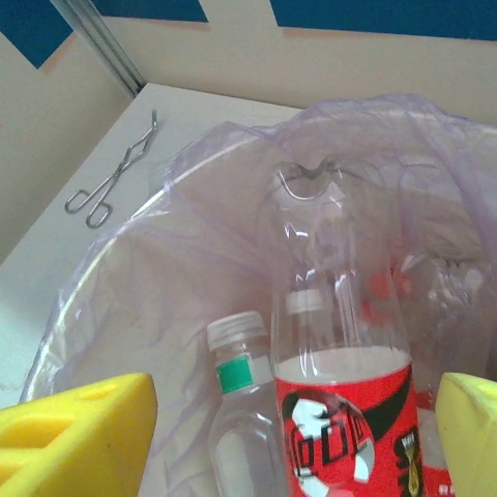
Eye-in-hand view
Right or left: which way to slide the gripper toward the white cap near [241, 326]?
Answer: left
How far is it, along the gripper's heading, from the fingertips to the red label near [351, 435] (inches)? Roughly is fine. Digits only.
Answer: 2
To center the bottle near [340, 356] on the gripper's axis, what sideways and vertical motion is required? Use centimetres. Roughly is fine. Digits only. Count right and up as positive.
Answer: (+2, -6)
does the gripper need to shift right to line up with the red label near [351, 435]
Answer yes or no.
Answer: yes
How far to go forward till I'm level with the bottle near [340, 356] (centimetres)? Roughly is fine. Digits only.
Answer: 7
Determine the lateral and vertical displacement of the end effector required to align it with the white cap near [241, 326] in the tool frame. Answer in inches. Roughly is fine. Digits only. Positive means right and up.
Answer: (-1, -4)
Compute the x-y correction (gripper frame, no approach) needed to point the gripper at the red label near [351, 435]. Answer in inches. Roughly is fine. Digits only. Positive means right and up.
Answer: (+1, -3)
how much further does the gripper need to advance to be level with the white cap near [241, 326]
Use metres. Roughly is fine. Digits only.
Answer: 0.15
